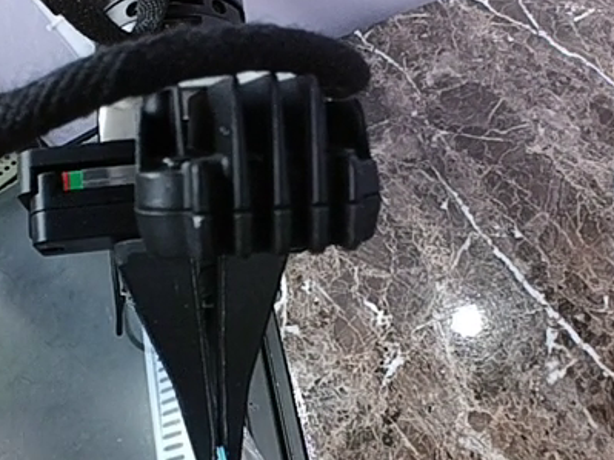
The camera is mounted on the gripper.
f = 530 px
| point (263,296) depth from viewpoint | 145 millimetres |
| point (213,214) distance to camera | 66 millimetres |
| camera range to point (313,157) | 69 millimetres |
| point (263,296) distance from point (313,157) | 82 millimetres |
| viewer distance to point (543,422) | 332 millimetres |
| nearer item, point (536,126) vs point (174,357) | point (174,357) |
